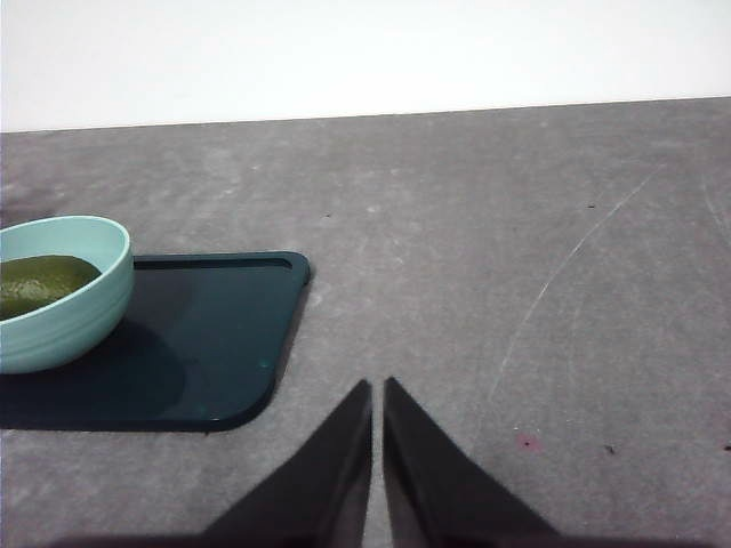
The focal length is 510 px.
I'm trying to figure out if pixel (689, 45) or pixel (660, 529) is closer to the camera. Which?
Answer: Pixel (660, 529)
Estimate how far from the lens pixel (632, 498) is.
Answer: 22 centimetres
How far are pixel (689, 45) and pixel (160, 81) from each other?
Answer: 66 centimetres
Does the gap between the lens and pixel (556, 357) exceed 40 centimetres?
Answer: No
